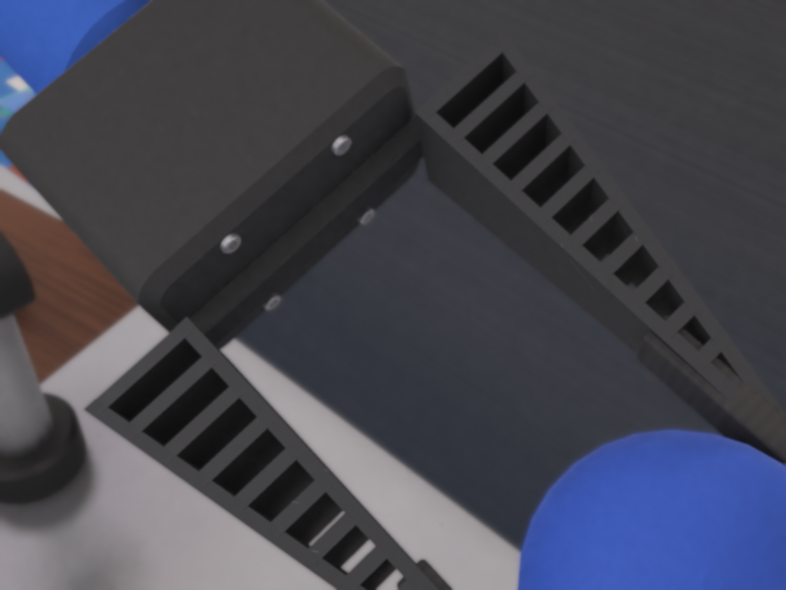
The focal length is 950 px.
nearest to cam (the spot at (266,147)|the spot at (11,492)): The spot at (266,147).
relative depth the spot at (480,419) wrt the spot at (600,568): 86 cm.
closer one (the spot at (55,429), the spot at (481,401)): The spot at (55,429).
